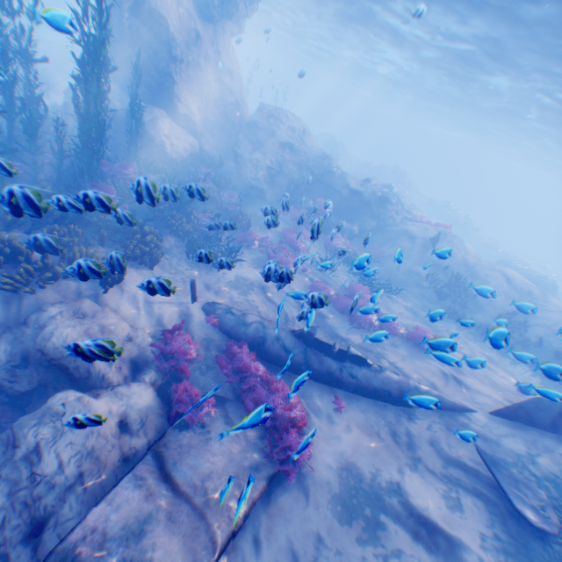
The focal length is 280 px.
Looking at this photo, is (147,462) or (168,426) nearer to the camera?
(147,462)

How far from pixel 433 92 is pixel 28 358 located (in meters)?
41.2

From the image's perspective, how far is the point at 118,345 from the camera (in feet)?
22.1

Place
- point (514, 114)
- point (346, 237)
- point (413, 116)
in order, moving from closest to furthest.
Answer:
point (346, 237), point (514, 114), point (413, 116)

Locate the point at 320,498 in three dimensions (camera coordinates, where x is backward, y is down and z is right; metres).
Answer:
(-5.69, 4.40, 0.81)

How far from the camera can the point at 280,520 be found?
5398 mm

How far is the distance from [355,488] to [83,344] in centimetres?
581

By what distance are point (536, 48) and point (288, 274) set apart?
62.1ft

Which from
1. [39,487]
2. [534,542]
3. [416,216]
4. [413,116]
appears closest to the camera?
[39,487]

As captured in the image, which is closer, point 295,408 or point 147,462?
point 147,462

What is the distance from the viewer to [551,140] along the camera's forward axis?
2922 cm

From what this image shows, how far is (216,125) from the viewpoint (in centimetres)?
1925

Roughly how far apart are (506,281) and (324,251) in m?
10.2

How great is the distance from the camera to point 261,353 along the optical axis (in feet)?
27.7

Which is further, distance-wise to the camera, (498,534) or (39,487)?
(498,534)

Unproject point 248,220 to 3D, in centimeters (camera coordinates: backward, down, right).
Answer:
(-1440, -308, -164)

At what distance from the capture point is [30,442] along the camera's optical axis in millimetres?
5066

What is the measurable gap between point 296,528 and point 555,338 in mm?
14648

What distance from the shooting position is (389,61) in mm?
27688

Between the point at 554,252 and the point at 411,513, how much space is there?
316 feet

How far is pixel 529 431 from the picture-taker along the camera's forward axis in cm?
716

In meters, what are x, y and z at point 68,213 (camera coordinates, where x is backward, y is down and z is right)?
(-8.38, -2.00, -6.33)

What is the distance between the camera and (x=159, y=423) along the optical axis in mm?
5914
